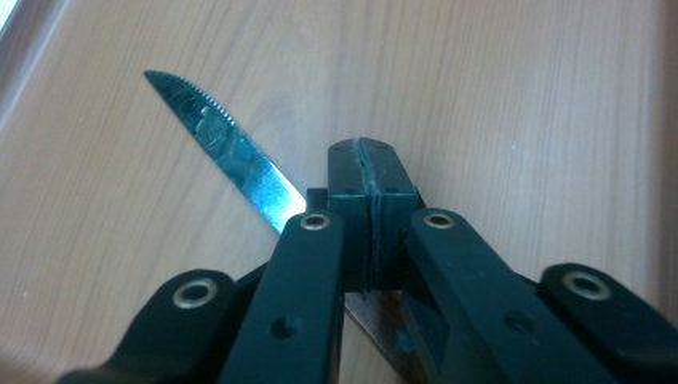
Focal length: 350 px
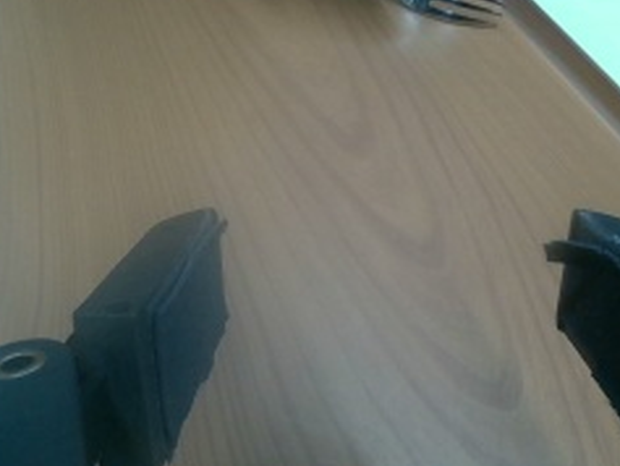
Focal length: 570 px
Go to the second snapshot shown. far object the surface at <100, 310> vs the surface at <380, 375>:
The surface at <380, 375>
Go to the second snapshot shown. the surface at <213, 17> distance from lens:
8.9 inches
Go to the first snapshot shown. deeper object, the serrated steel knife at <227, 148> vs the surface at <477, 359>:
The serrated steel knife at <227, 148>
